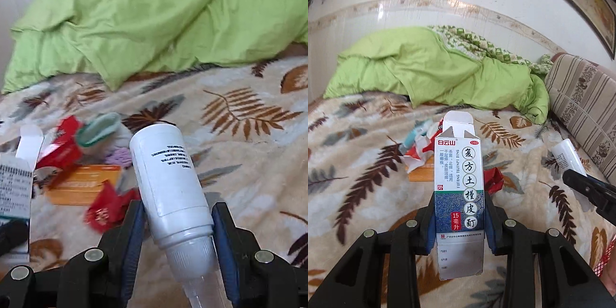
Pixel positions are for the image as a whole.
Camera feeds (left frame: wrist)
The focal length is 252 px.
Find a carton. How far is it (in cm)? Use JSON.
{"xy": [3, 186], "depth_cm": 15.2}
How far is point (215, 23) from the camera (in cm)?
53.5
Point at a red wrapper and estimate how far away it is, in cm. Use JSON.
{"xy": [105, 210], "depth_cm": 25.0}
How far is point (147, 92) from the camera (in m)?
0.492
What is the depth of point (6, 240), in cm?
13.6
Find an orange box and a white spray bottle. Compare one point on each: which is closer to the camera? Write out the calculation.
Orange box: pixel (84, 180), depth ≈ 28.9 cm
White spray bottle: pixel (170, 181), depth ≈ 11.5 cm
Depths: 11.5 < 28.9
Answer: white spray bottle
